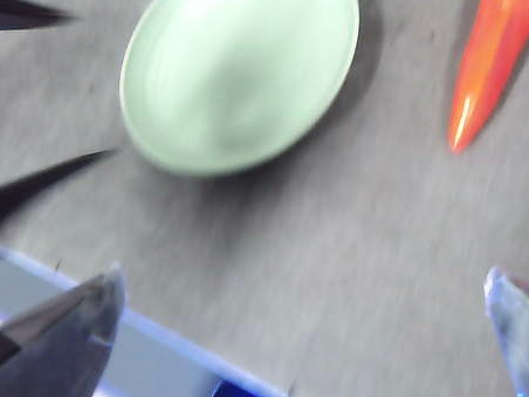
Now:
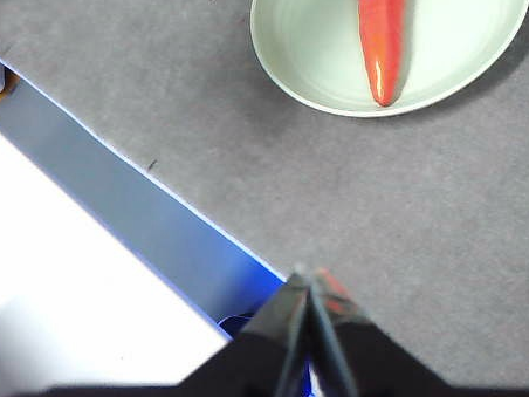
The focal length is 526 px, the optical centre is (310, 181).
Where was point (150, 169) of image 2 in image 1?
[57, 268]
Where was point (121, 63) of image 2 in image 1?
[17, 172]
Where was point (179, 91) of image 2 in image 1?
[73, 187]
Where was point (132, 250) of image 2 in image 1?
hidden
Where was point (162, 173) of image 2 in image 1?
[68, 270]
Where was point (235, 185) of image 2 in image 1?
[136, 267]
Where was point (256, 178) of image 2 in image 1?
[154, 255]
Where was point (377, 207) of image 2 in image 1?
[266, 257]
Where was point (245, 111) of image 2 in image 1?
[134, 192]
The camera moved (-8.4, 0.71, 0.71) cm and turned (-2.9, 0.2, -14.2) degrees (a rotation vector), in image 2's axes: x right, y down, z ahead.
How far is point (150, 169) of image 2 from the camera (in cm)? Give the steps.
Same point in image 1: (57, 268)
Lens distortion: small
Without the rotation = (57, 268) rotated by (2.9, -0.2, 14.2) degrees = (45, 177)
Shift in x = 45 - 150 = -105 px
Pixels from centre = 45 - 310 = -265 px
Depth = (focal length * move right - pixels from centre * move ahead) / shift = (526 * (-8.4) - (-265) * 0.71) / (-105) = (-4418.4 - (-188.15)) / (-105) = -4230.25 / (-105) = 40.3 cm
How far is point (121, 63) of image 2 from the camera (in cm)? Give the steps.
Same point in image 1: (17, 172)
Lens distortion: small
Without the rotation = (17, 172) rotated by (2.9, -0.2, 14.2) degrees = (27, 73)
Shift in x = 27 - 121 = -94 px
Pixels from centre = 27 - 310 = -283 px
Depth = (focal length * move right - pixels from centre * move ahead) / shift = (526 * (-8.4) - (-283) * 0.71) / (-94) = (-4418.4 - (-200.93)) / (-94) = -4217.47 / (-94) = 44.9 cm
